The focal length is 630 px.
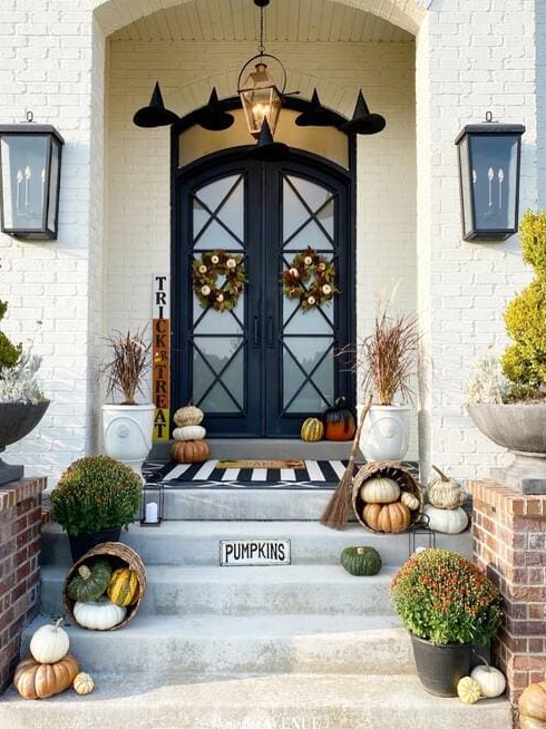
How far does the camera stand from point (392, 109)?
16.4 feet

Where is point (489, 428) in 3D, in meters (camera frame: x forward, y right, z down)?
(2.79, 0.95, 0.28)

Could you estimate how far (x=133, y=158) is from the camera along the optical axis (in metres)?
4.98

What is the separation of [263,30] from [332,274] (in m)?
1.98

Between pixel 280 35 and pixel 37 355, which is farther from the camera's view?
pixel 280 35

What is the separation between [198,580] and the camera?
119 inches

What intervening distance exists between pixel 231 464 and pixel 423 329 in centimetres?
167

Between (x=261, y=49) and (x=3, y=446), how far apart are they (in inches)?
143

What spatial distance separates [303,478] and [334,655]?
1284 millimetres

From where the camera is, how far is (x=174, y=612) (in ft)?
9.80

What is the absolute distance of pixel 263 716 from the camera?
2.47m

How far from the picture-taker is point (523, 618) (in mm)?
2574

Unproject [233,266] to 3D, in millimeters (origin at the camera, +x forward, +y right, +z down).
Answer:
(5034, -318, -782)

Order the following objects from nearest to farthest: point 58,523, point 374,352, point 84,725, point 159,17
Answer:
point 84,725
point 58,523
point 374,352
point 159,17

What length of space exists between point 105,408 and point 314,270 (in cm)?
227

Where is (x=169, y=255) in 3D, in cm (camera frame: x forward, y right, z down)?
(500, -82, -87)

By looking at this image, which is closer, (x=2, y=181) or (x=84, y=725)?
(x=84, y=725)

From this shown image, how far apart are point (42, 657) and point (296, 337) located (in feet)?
10.4

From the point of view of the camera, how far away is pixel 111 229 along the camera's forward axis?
499 centimetres

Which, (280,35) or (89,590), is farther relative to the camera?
(280,35)

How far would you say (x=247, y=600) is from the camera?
9.83 feet

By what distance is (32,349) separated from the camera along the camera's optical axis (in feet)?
11.6

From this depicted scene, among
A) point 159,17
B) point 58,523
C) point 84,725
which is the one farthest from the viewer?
point 159,17
